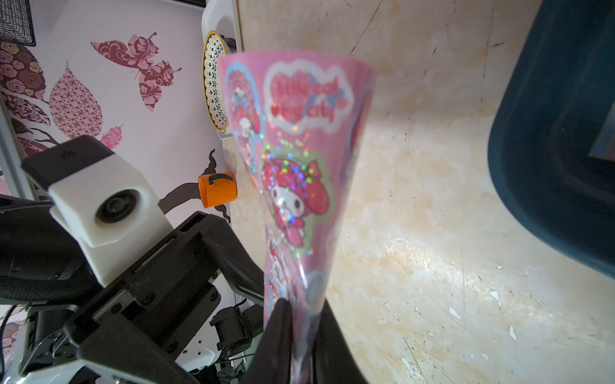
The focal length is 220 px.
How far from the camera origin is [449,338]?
22.8cm

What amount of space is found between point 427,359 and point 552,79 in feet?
0.865

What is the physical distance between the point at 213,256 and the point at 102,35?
662 mm

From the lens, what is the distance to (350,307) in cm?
33.7

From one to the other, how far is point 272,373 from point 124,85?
0.735m

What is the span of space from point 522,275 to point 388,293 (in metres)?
0.133

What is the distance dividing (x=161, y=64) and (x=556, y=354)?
32.83 inches

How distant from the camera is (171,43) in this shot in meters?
0.586

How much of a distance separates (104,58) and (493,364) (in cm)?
84.8

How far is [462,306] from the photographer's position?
211 millimetres

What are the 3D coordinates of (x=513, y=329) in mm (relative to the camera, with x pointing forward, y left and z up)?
(185, -162, -101)

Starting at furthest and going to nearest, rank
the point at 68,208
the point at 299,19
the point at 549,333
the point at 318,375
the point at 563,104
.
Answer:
1. the point at 299,19
2. the point at 549,333
3. the point at 563,104
4. the point at 68,208
5. the point at 318,375

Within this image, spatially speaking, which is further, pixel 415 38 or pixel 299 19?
pixel 299 19

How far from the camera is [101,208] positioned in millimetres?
107

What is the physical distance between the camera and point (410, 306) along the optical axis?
0.839 ft

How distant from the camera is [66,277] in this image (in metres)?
0.165

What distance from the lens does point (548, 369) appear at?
0.570ft

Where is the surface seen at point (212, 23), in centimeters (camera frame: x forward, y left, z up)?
(53.4, 24.0, 39.4)

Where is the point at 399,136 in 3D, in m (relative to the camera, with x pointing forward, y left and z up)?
(0.224, -0.092, 0.052)

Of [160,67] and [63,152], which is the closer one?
[63,152]

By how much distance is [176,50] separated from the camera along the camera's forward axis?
1.960 ft

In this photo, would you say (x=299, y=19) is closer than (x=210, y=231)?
No

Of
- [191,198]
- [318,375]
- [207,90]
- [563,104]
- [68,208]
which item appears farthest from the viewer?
[191,198]
